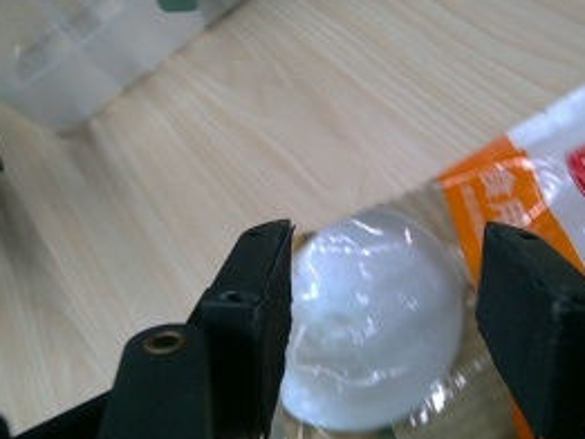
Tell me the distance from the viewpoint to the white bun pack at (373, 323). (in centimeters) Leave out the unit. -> 18.3
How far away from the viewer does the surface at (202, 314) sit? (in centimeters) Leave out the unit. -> 7.3
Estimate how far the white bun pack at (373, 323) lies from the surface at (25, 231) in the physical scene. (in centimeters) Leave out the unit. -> 25.0
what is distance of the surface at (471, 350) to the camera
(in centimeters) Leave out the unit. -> 16.4
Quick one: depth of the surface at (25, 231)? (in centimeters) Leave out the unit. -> 32.8
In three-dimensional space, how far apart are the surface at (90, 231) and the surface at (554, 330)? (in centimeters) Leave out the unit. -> 29.0
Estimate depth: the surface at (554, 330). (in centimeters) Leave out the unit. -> 6.7
